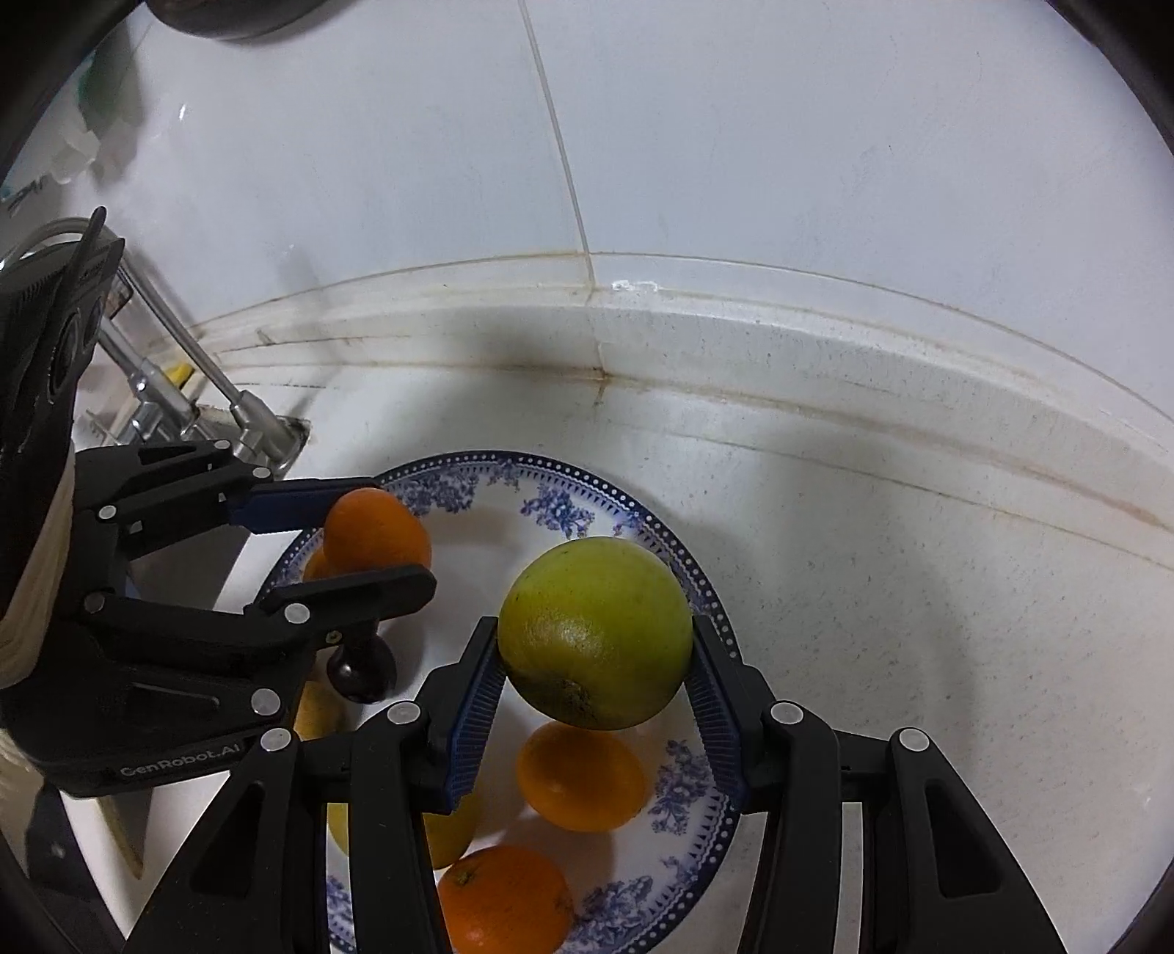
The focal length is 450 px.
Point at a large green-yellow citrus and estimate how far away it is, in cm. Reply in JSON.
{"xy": [593, 624], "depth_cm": 9.1}
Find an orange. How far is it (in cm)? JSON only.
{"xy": [580, 780], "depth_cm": 10.4}
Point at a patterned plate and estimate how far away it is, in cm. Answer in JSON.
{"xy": [491, 511], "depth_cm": 17.8}
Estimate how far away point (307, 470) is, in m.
0.236
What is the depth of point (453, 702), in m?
0.080
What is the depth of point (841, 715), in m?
0.122
